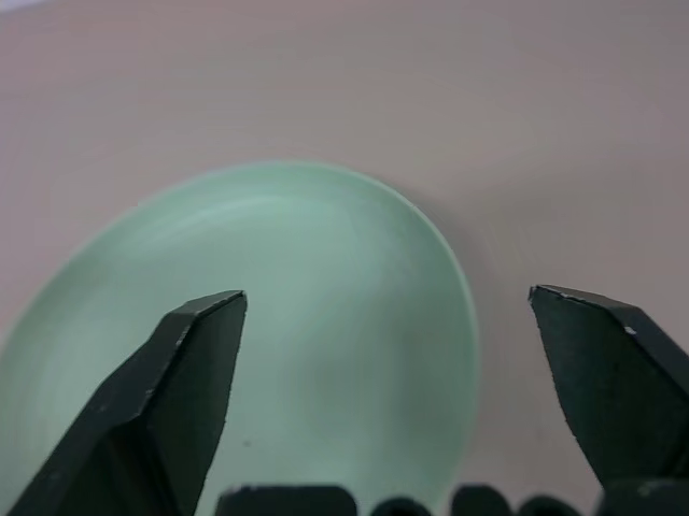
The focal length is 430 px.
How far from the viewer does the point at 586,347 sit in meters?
0.082

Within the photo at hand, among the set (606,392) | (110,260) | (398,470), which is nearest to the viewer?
(606,392)

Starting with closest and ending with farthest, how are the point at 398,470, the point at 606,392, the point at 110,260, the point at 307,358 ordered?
1. the point at 606,392
2. the point at 398,470
3. the point at 307,358
4. the point at 110,260

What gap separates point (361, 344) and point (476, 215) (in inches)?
3.39

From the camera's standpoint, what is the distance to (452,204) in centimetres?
21.7

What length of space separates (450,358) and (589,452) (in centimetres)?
8.3

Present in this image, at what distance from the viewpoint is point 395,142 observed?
0.245 m

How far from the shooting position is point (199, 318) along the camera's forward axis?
7.8 cm

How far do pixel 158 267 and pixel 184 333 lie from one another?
0.160 metres

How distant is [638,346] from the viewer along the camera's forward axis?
0.069 m

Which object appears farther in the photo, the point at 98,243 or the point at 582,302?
the point at 98,243

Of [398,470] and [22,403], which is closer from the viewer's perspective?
[398,470]

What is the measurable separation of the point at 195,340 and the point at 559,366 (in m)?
0.076

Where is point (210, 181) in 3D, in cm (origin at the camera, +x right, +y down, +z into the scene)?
(-7.0, -4.0, 23.0)

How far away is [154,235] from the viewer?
0.225 meters

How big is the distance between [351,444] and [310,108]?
205mm

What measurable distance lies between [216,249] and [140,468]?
16.8 centimetres

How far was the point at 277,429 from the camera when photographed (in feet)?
0.539

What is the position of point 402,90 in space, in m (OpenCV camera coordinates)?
(0.040, -0.104, 0.270)

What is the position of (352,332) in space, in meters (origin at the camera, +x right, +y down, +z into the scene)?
(0.006, 0.035, 0.188)

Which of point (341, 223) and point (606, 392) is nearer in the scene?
point (606, 392)

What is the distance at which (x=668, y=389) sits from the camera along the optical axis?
2.54 inches

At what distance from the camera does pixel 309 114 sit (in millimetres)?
272
